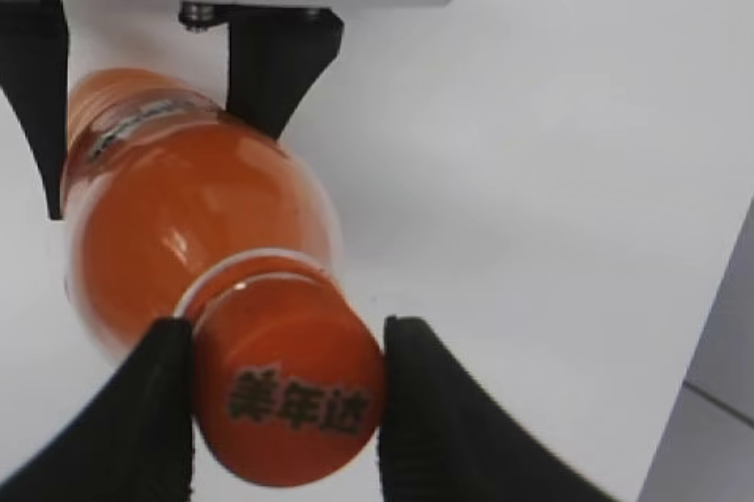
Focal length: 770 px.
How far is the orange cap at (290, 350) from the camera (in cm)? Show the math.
True size ≈ 3.1 cm
Edges: (290, 274), (290, 485)
Apparent size = 485 - 274 = 211 px
Depth = focal length × true size / apparent size = 770 × 3.1 / 211 = 11.3 cm
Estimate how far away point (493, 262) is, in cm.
40.2
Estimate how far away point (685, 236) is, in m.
0.437
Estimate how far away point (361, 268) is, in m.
0.379
